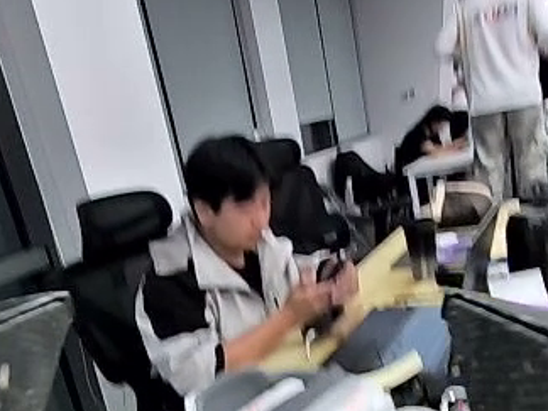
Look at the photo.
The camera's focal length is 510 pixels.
The real-world distance between the surface at (354, 342) and the surface at (286, 328) is approximately six inches.
Seen from the camera, the surface at (286, 328) lies at a depth of forty-two inches.
Ranking the surface at (504, 334) and the surface at (354, 342) by depth, the farther comes out as the surface at (354, 342).
